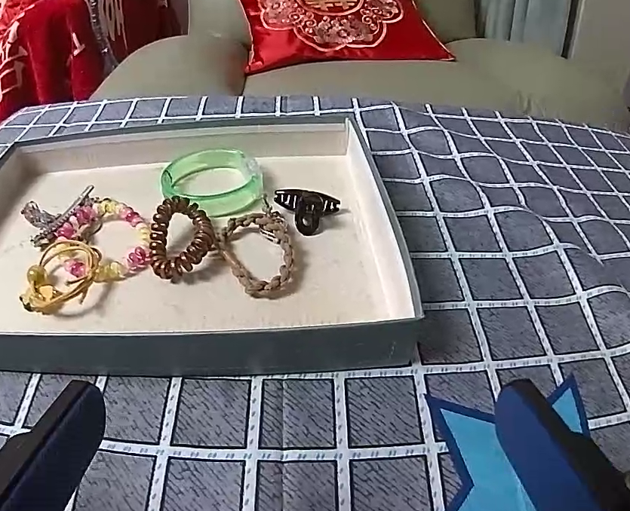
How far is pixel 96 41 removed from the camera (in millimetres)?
782

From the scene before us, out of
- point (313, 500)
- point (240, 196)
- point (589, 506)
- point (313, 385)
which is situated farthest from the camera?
point (240, 196)

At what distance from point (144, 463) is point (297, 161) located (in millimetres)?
256

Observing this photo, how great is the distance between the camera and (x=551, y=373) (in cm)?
21.8

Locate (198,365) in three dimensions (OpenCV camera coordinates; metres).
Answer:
(-0.054, 0.051, 0.206)

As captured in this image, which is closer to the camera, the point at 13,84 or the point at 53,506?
the point at 53,506

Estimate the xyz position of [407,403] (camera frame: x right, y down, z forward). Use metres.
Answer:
(0.043, 0.069, 0.207)

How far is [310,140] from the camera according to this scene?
1.191 ft

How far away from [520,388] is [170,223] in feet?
0.83

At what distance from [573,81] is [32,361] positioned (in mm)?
943

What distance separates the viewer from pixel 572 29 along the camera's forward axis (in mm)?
987

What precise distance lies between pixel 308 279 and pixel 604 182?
0.31 metres

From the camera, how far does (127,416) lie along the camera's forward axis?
194 millimetres

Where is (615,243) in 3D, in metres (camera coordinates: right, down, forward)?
(0.229, -0.009, 0.301)

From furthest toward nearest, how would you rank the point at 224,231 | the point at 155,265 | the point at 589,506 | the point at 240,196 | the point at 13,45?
the point at 13,45 → the point at 240,196 → the point at 224,231 → the point at 155,265 → the point at 589,506

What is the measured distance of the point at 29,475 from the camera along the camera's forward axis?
0.07 meters

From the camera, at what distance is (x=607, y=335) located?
0.773ft

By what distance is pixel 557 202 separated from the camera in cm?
33.9

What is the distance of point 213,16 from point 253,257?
39.53 inches

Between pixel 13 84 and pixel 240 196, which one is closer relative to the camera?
pixel 240 196

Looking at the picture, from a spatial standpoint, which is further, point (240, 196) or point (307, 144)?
point (307, 144)

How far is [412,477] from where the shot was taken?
17.9 cm

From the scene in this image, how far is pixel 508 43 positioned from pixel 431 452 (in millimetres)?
1034
